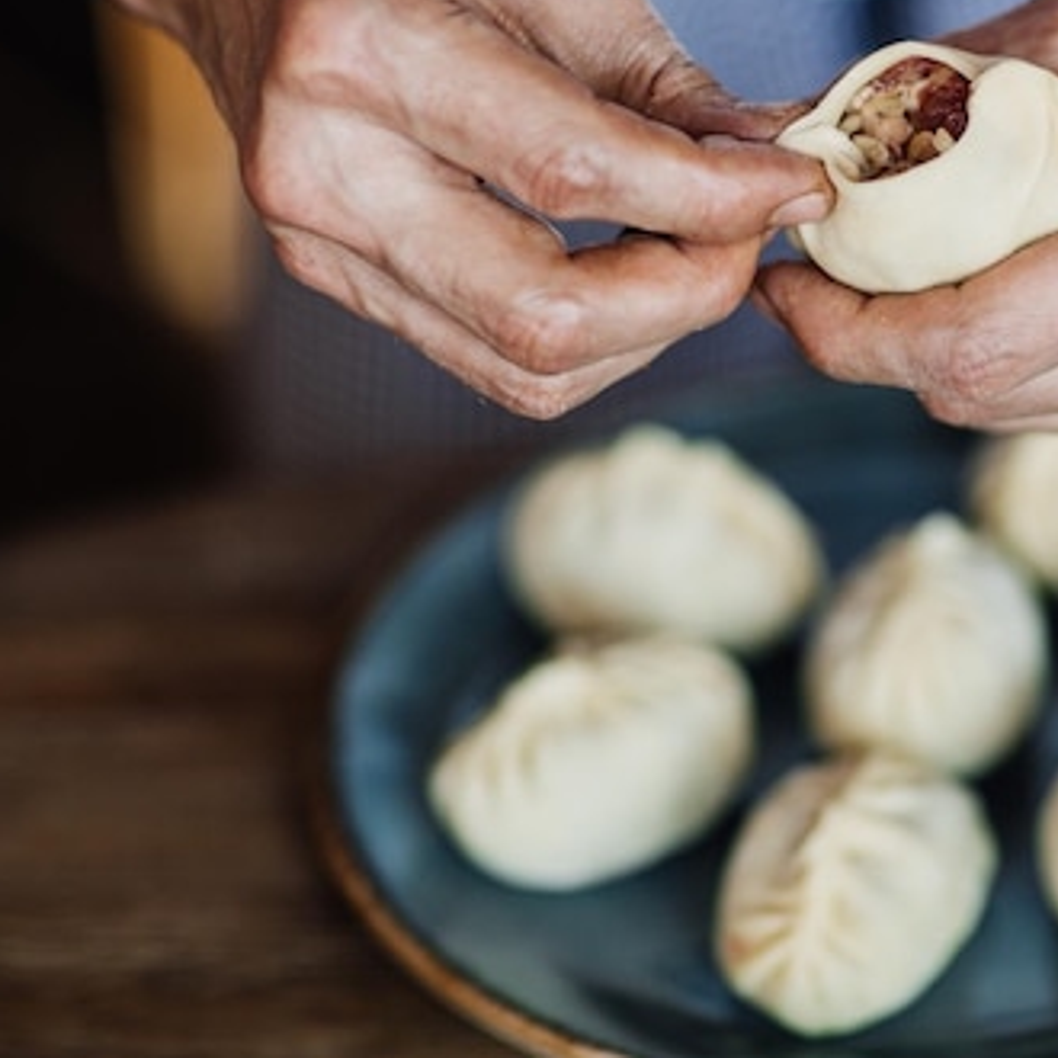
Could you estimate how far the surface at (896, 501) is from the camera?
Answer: roughly 76.1 centimetres
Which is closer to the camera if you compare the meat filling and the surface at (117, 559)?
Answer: the meat filling
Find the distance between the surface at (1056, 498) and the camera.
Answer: roughly 70.5 centimetres
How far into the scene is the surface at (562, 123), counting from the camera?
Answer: roughly 52.5 centimetres
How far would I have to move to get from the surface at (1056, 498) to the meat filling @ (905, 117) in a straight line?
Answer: roughly 15.1 centimetres
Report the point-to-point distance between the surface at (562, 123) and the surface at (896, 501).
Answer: roughly 25.1 centimetres
